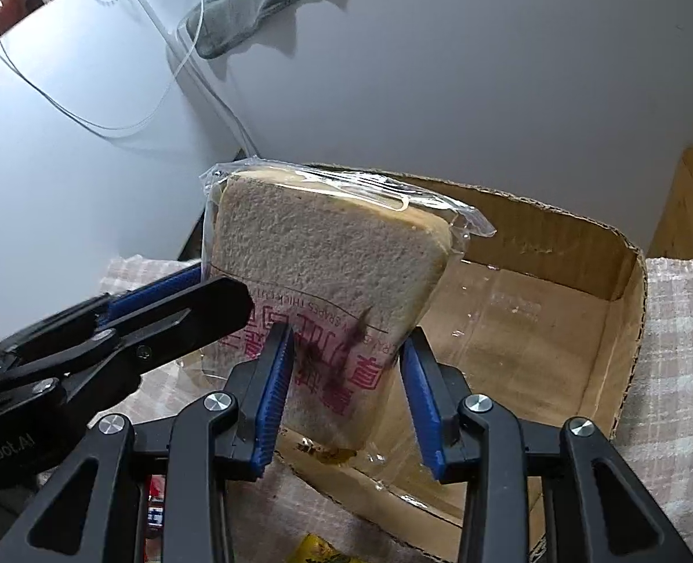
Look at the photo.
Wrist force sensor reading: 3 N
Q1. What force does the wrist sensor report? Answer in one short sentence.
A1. The wrist sensor reports a force of 3 N.

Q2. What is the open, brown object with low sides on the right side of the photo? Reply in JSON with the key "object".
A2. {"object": "cardboard box"}

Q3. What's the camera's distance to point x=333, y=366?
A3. The camera is 119 mm from point x=333, y=366.

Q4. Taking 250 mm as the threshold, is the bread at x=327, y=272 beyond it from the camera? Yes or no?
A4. no

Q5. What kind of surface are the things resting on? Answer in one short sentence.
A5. They are resting on a surface covered with a pale checked cloth.

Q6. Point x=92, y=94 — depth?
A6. It's about 409 mm away.

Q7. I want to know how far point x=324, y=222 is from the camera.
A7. Looks like 104 mm.

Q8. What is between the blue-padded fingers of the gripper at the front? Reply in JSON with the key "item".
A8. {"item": "bread in a clear plastic wrapper"}

